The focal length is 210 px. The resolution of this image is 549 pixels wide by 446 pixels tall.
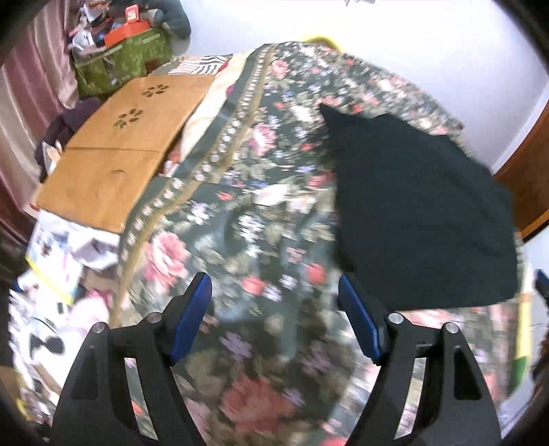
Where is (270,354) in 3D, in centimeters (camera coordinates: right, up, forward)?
(-0.4, -11.0, 15.0)

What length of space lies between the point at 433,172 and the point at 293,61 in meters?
0.428

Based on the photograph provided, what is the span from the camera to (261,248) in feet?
0.688

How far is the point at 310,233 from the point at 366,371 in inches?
5.31

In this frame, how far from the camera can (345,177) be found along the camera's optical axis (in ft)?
0.704

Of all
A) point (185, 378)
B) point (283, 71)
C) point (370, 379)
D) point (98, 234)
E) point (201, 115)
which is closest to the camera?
point (370, 379)

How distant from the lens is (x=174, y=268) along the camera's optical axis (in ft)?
0.582

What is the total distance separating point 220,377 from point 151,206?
0.632 feet

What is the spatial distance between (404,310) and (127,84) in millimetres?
839

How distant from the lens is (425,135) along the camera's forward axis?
0.277 m

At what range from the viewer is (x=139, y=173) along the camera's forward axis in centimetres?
29.7

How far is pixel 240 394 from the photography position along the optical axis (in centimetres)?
13.3

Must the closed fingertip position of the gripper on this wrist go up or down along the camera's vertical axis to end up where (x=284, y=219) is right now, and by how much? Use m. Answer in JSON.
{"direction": "up", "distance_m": 0.037}

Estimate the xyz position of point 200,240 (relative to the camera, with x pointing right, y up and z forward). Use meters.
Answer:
(-0.070, -0.018, 0.191)

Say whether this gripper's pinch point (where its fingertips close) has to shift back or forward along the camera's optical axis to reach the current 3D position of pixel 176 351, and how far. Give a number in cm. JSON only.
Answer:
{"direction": "back", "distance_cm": 7.1}

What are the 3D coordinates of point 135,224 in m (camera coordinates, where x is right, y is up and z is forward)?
(-0.152, -0.004, 0.195)

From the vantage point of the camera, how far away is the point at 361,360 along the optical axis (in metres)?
0.125

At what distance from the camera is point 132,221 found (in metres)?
0.199

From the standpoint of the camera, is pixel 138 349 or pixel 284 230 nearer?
pixel 138 349

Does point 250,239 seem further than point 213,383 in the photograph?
Yes

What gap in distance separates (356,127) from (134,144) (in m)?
0.391

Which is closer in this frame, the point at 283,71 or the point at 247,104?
the point at 247,104

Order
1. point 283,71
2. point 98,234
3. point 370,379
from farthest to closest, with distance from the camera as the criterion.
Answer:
point 283,71 → point 98,234 → point 370,379

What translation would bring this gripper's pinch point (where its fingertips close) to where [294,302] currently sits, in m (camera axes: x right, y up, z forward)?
(0.018, -0.035, 0.043)

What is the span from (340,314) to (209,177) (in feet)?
0.763

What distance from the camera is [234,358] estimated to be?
0.512 ft

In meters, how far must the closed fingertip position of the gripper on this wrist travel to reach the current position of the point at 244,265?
0.076
